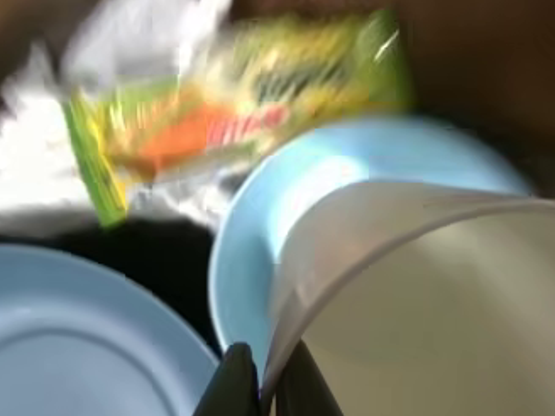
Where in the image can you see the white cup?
(515,342)

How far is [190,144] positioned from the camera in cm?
22.1

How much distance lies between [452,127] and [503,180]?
0.053 m

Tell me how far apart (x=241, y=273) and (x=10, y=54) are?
152 mm

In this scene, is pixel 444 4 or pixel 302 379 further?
pixel 444 4

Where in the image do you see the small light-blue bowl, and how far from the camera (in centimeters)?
(379, 164), 20.6 centimeters

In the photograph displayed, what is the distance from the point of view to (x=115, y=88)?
0.211 meters

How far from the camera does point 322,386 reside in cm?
7.6

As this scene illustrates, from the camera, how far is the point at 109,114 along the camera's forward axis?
0.212 metres

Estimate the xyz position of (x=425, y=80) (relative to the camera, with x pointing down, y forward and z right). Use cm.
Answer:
(-5.8, 25.0, 6.7)

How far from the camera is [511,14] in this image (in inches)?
9.81

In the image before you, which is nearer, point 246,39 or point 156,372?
point 246,39

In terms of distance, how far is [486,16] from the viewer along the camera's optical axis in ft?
0.818

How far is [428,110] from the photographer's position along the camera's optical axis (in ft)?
0.820

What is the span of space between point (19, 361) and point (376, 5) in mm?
229

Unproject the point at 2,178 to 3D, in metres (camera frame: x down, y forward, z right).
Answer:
(-0.012, 0.220, -0.113)

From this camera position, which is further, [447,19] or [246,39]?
[447,19]

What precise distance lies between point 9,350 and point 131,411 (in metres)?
0.061

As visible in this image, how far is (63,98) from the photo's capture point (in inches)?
8.37
